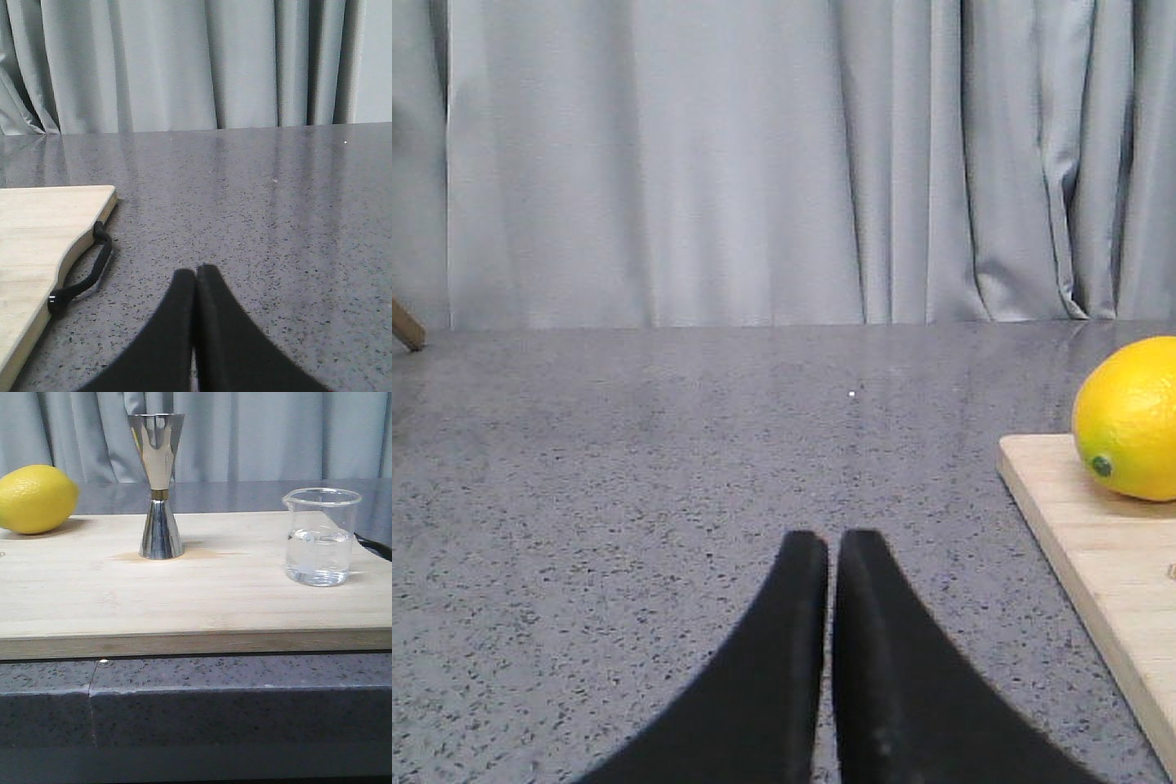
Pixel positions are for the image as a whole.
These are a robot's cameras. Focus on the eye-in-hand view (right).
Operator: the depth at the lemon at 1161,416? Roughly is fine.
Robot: 32 centimeters
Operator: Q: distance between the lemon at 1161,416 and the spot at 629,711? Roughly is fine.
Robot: 23 centimeters
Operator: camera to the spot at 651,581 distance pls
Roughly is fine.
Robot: 34 centimeters
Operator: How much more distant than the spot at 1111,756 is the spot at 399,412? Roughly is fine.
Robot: 32 centimeters
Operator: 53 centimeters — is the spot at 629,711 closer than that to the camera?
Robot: Yes
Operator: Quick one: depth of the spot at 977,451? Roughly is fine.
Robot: 45 centimeters
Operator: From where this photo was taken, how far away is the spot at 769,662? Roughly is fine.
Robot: 8 centimeters
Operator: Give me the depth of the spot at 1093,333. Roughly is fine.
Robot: 68 centimeters
